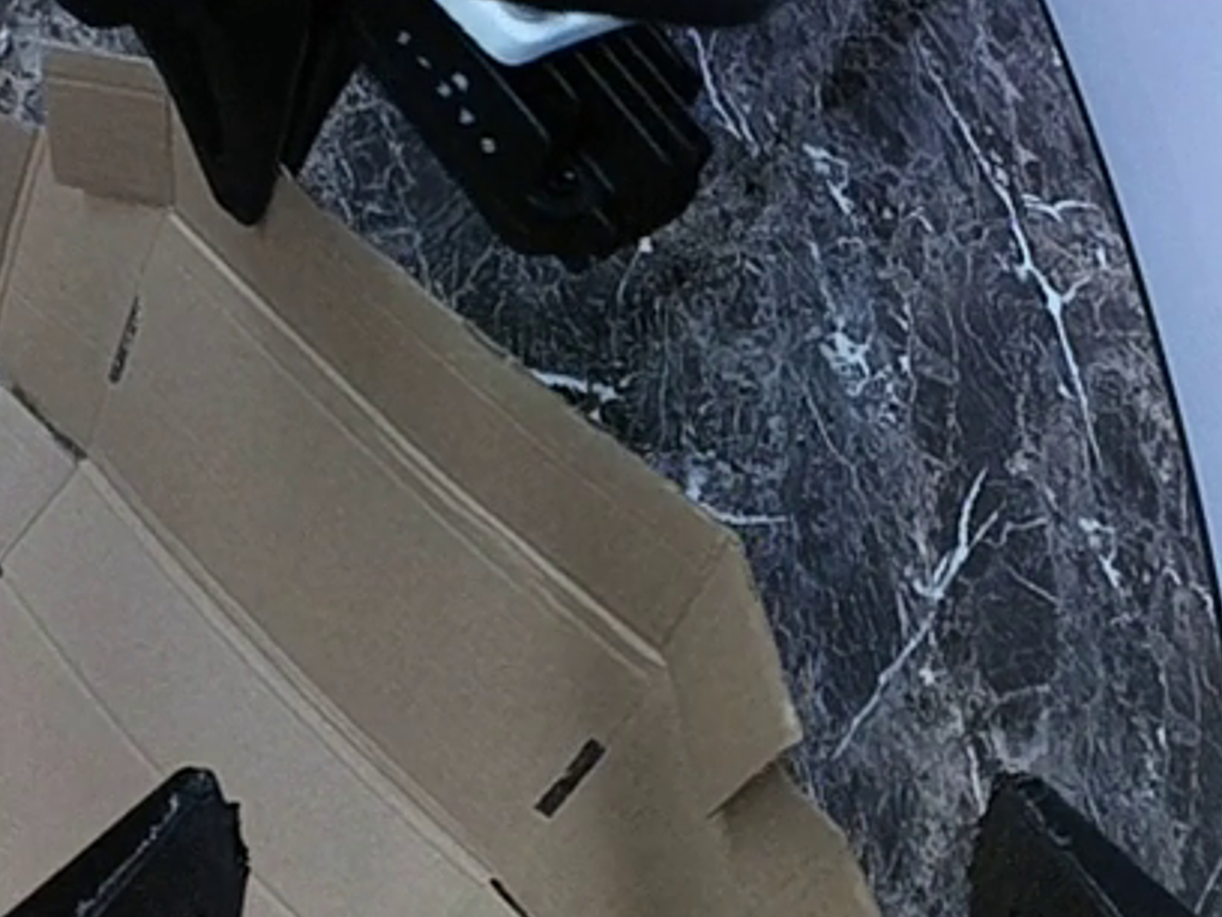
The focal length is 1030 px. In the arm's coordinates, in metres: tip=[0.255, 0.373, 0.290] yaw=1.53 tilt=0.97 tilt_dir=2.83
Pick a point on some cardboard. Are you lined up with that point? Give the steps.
Cardboard: at (318, 555)
Spot straight below the gripper: (366, 807)
Gap right in the image ~ -0.019 m
Gap up in the image ~ 0.064 m
Image right, in the arm's axes = (cos(yaw), sin(yaw)) = (cos(1.53), sin(1.53)) = (0.041, 0.999)
Image up, in the arm's axes = (-sin(yaw), cos(yaw)) = (-0.999, 0.041)
Move = gap right * image right + gap up * image up = -0.019 * (0.041, 0.999) + 0.064 * (-0.999, 0.041) = (-0.065, -0.016) m
Target = tip + move = (0.255, 0.373) + (-0.065, -0.016) = (0.190, 0.357) m
Length of the move = sqrt((-0.065)**2 + (-0.016)**2) = 0.067 m
Lined up (within 0.02 m)? 0.067 >= 0.02, so no
